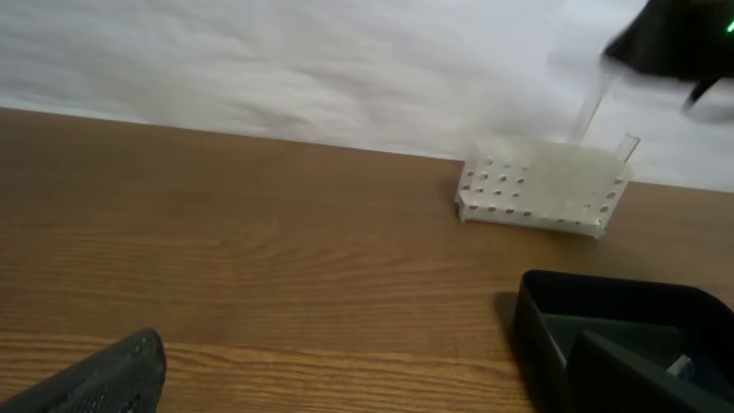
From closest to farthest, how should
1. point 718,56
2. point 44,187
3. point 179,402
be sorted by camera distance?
point 179,402, point 718,56, point 44,187

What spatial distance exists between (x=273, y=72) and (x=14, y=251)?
14.32 inches

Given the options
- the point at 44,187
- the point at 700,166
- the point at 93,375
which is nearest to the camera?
the point at 93,375

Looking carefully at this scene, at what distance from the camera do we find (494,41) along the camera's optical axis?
56.5 cm

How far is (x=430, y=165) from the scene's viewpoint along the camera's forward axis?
0.622m

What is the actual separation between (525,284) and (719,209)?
526mm

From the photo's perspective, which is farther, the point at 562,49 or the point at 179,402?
the point at 562,49

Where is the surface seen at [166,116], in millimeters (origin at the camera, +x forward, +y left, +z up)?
(605, 296, 132)

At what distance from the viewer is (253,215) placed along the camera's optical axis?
44.5 cm

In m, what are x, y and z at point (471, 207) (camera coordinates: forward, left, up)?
(0.491, -0.124, -0.001)

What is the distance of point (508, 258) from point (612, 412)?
0.384 m

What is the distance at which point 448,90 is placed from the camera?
1.961ft

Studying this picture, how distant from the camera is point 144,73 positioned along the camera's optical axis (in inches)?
22.52

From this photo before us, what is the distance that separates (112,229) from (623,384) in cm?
43.1

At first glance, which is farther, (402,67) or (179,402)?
(402,67)

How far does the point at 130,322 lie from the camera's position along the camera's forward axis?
30.4cm

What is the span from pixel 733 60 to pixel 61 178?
0.612 m

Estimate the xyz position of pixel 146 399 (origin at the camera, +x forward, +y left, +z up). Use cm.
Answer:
(9.2, 5.0, -4.3)

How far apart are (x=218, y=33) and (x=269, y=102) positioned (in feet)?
0.365

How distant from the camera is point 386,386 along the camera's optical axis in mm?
290

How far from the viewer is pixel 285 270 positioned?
0.379 metres

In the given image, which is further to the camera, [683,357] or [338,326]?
[683,357]

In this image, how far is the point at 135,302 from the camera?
32.1 cm
